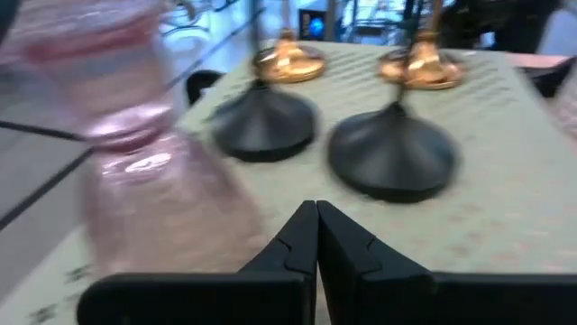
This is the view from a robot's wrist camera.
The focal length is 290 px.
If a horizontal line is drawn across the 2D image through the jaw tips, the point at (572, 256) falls below it.
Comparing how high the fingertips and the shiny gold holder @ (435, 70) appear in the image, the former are lower.
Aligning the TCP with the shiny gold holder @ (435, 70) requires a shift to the right.
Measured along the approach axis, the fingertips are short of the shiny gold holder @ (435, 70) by 5.1 in.
